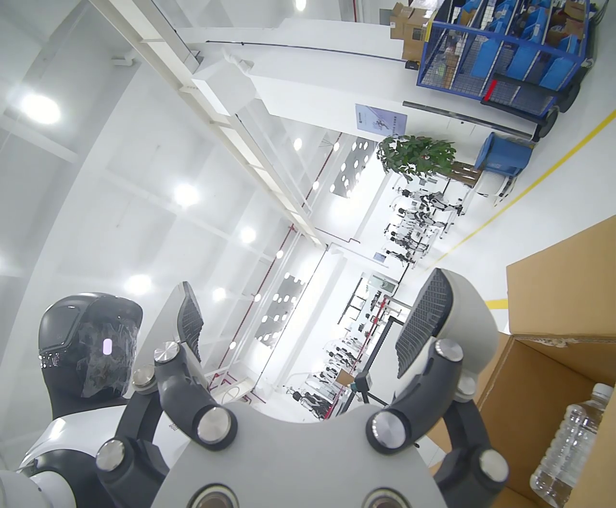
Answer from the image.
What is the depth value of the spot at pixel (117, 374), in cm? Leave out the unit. 48.8
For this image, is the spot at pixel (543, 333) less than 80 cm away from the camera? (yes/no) yes
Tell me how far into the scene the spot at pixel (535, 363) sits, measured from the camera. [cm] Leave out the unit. 36.8
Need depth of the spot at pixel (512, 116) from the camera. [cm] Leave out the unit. 270.5
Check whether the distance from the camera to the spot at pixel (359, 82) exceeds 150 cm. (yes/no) yes
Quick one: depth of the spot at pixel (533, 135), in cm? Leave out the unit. 263.9
